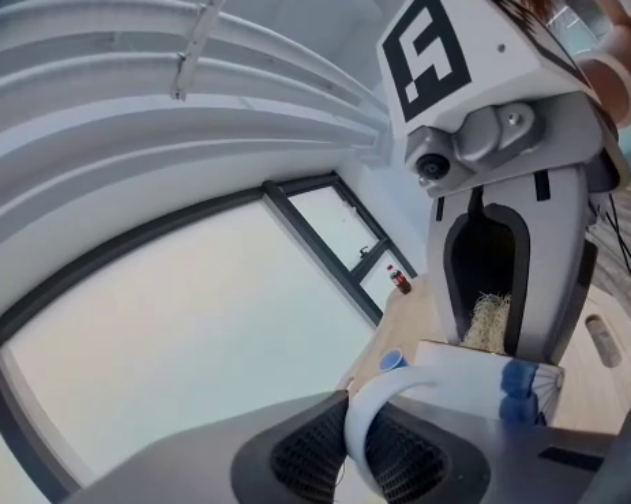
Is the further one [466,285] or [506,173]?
[466,285]

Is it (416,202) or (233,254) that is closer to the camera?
(233,254)

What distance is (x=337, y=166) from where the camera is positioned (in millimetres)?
2001

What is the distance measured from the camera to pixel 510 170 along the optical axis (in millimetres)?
70

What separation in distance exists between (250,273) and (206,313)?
303mm

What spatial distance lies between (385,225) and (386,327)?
147.4 cm

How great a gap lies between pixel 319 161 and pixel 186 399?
5.659ft

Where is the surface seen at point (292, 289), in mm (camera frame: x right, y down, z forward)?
(-132, 206, 1147)

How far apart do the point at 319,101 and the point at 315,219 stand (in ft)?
2.759

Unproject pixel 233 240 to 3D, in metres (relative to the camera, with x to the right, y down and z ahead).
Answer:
(-0.440, -0.069, 1.120)

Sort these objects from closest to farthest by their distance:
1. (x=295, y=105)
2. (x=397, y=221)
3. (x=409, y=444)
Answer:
(x=409, y=444), (x=295, y=105), (x=397, y=221)

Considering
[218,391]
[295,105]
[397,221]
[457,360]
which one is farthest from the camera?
[397,221]

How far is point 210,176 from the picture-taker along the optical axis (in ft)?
3.157

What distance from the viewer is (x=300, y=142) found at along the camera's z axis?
4.489ft

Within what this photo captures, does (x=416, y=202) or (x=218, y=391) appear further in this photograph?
(x=416, y=202)

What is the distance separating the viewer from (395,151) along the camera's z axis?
2.160m

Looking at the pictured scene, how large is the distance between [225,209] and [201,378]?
87.6 centimetres

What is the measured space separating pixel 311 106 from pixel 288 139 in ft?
1.016

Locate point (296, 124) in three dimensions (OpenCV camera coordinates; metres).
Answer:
(-0.150, -0.879, 1.378)

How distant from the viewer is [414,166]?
0.348 feet

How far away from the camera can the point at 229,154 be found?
94.5cm

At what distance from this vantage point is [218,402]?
0.659 meters

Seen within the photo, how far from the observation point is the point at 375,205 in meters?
2.015
